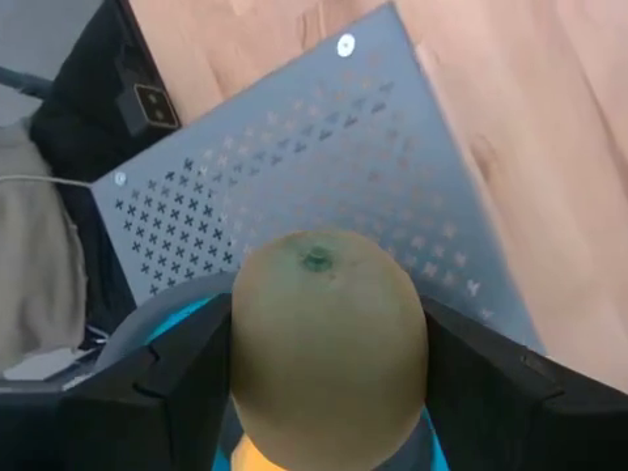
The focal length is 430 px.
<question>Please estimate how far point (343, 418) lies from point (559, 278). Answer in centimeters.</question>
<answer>32.5 cm</answer>
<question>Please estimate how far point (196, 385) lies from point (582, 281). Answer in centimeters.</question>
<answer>35.5 cm</answer>
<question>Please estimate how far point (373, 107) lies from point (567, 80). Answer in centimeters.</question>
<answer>20.0 cm</answer>
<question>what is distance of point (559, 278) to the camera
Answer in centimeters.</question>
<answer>34.6 cm</answer>
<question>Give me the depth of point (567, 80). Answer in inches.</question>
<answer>13.0 in</answer>
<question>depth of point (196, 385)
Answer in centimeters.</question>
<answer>7.1 cm</answer>
